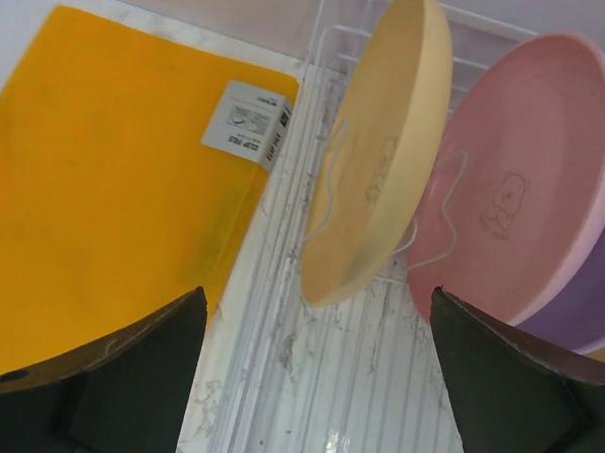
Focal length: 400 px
1. Say whether the pink plate at [539, 127] is left of the gripper.
no
2. Report the distance the purple plate at [602, 305] lies ahead of the fingertips along the gripper's heading.
0.037 meters
3. How far ahead of your fingertips is the pink plate at [539, 127], counting only the way the gripper faces?
0.126 meters
4. What lateral offset do the fingertips have to make up to be aligned with the purple plate at [602, 305]?
right 0.162 meters
5. Is the white label at [249, 121] left or right of the robot hand?
left
6. How far is the white label at [249, 121] from where the picture was taken?
0.350 meters
